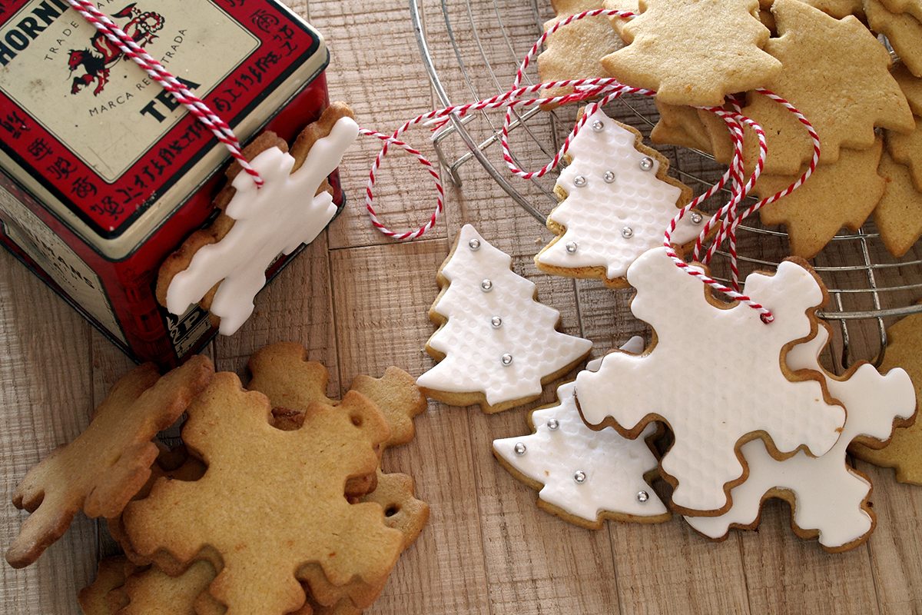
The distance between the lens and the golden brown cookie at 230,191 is 47.2cm.
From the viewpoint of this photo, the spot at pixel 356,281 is 56.5cm away.
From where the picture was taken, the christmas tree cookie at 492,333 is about 54.7cm away.
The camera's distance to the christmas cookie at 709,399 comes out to 51.2cm.
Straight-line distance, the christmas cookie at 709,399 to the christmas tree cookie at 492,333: 8.6cm.
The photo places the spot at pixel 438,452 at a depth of 54.4cm.
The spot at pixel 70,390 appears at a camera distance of 54.8cm.
